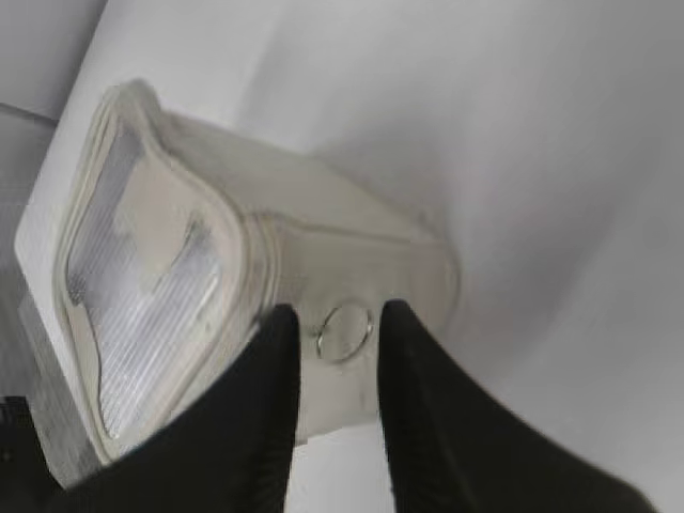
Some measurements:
the spot at pixel (x=43, y=323) z-depth ... 0.66 m
distance between the spot at pixel (x=502, y=254) and the spot at pixel (x=421, y=330) ... 0.17 m
the spot at pixel (x=592, y=329) depth (from camera) ... 0.23 m
the spot at pixel (x=502, y=254) z-depth ... 0.26 m
distance from camera to the spot at pixel (x=421, y=330) ... 0.10 m
viewer distance to the spot at pixel (x=534, y=219) ... 0.25 m
the spot at pixel (x=405, y=373) depth value ... 0.09 m
camera range to the spot at pixel (x=183, y=444) ... 0.07 m
